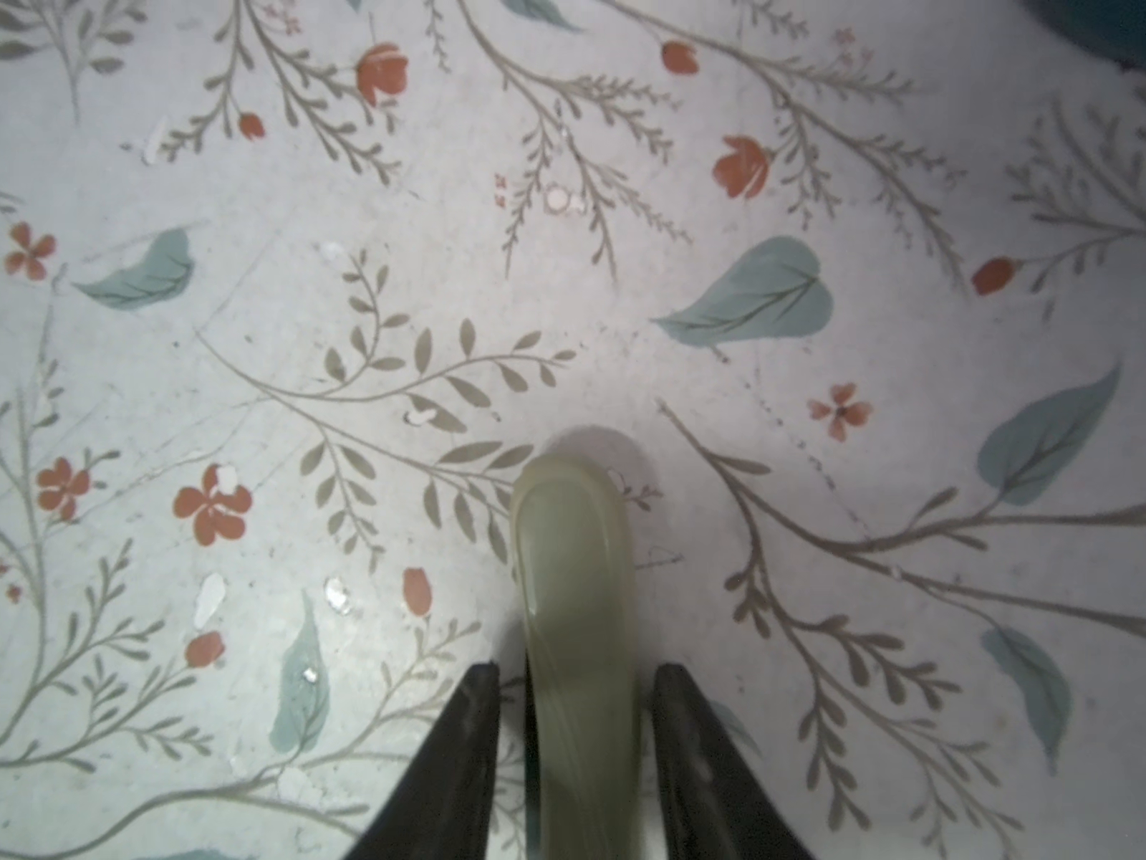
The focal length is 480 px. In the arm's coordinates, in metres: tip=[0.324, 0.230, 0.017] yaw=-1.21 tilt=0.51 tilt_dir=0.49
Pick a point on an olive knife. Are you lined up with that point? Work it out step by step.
Olive knife: at (574, 567)
Where the gripper would land: (577, 694)
Offset right in the image ≈ -0.001 m
Offset up in the image ≈ 0.024 m
Image right, in the arm's axes = (cos(yaw), sin(yaw)) = (cos(-1.21), sin(-1.21)) = (0.353, -0.936)
Image up, in the arm's axes = (-sin(yaw), cos(yaw)) = (0.936, 0.353)
Move = offset right · image right + offset up · image up = -0.001 · (0.353, -0.936) + 0.024 · (0.936, 0.353) = (0.022, 0.009) m
New position = tip + move = (0.324, 0.230) + (0.022, 0.009) = (0.346, 0.239) m
Length of the move = √(0.022² + 0.009²) = 0.024 m
Lined up (within 0.02 m)? 0.024 ≥ 0.02, so no
